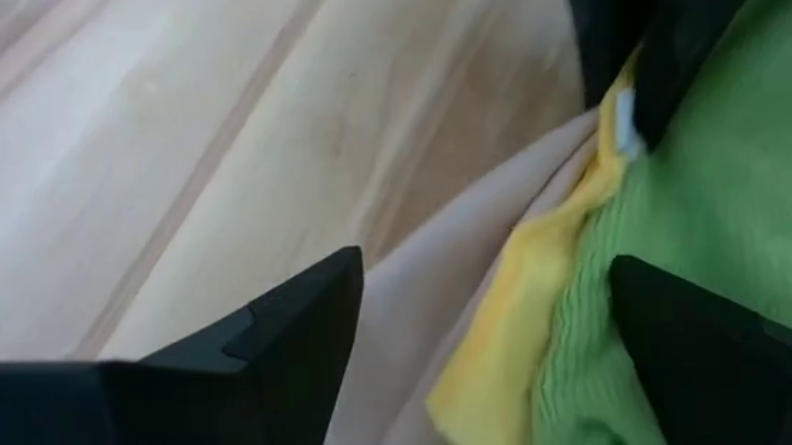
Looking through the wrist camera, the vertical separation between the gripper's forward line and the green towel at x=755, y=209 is 0.4 inches up.
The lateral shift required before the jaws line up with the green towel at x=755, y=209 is 2.7 inches right.
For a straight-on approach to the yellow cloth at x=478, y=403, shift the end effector 0.1 inches left and 0.9 inches down.
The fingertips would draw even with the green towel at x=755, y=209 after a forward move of 0.4 inches.
